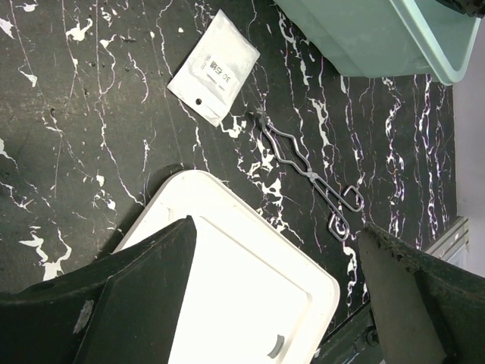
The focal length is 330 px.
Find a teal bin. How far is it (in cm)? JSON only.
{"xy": [383, 38], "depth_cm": 31.3}
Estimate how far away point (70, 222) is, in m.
0.247
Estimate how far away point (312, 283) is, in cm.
42.3
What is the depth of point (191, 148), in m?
0.305
